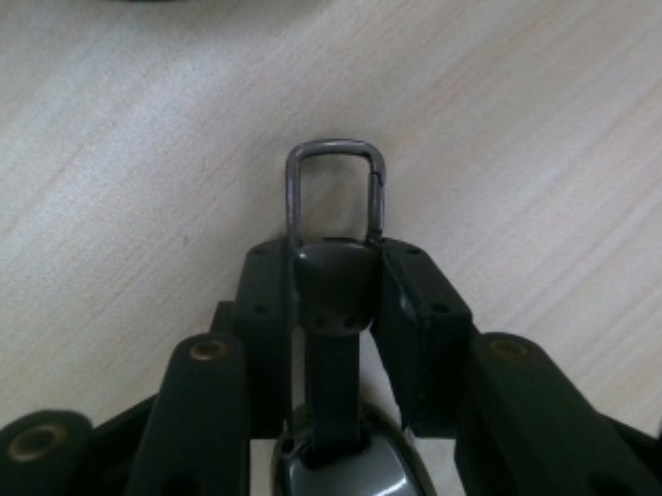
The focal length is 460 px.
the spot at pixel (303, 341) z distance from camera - 0.10 meters.
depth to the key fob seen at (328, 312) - 0.09 meters.
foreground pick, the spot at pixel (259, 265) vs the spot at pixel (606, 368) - The spot at pixel (259, 265).
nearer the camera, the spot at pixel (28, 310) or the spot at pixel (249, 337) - The spot at pixel (249, 337).
